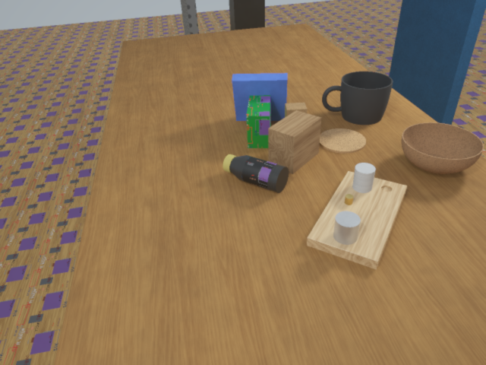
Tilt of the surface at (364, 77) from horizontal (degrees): 89
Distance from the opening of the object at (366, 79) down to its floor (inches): 3.0
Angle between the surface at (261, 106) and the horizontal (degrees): 0
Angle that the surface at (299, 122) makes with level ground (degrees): 0
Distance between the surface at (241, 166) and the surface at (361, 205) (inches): 7.6
